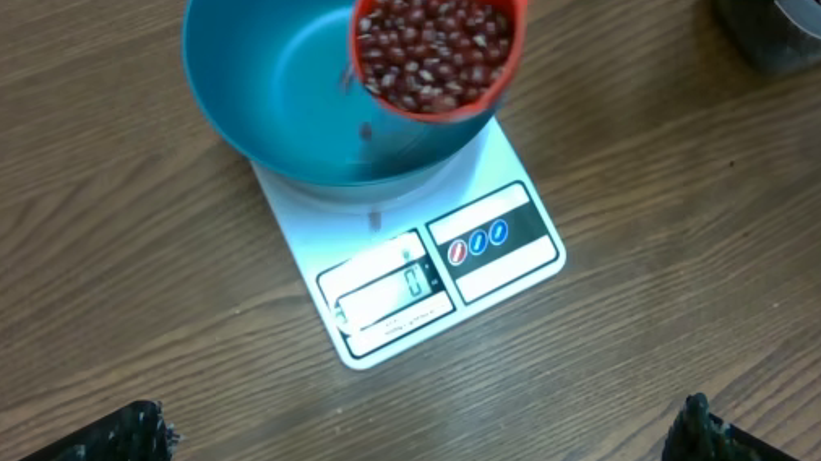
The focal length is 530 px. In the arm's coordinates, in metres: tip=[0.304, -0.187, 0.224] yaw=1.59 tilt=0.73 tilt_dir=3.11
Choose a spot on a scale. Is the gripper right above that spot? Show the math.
Scale: pixel (508, 184)
Going straight down, the gripper lands at: (405, 405)
Error right in the image ~ 0.062 m
Error up in the image ~ 0.134 m
Image right, in the arm's axes = (cos(yaw), sin(yaw)) = (cos(1.59), sin(1.59)) = (-0.019, 1.000)
Image up, in the arm's axes = (-sin(yaw), cos(yaw)) = (-1.000, -0.019)
Move = error right * image right + error up * image up = 0.062 * (-0.019, 1.000) + 0.134 * (-1.000, -0.019) = (-0.135, 0.059) m
New position = tip + move = (0.304, -0.187) + (-0.135, 0.059) = (0.169, -0.128) m
Length of the move = sqrt((-0.135)**2 + 0.059**2) = 0.147 m
Lined up (within 0.02 m)? 0.147 >= 0.02, so no
